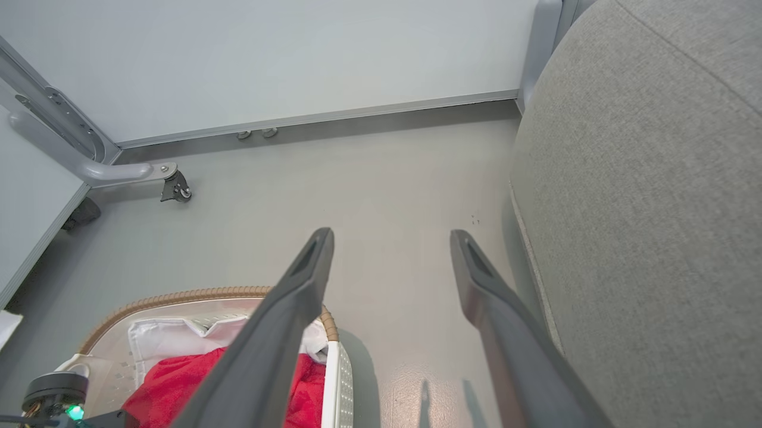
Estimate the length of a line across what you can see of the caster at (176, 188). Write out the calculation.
Actual size ≈ 6.4 cm
Endpoints: (176, 200), (177, 170)
Size in pixels = sqrt((177 - 176)^2 + (200 - 170)^2) = 30 px
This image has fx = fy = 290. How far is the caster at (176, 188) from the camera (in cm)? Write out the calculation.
Depth = focal length * actual size / size in pixels = 290 * 6.4 / 30 = 61.9 cm
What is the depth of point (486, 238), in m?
0.47
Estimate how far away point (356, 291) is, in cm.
44.9
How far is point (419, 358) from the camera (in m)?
0.38
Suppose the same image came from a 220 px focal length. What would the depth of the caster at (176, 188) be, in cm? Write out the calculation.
Depth = focal length * actual size / size in pixels = 220 * 6.4 / 30 = 46.9 cm
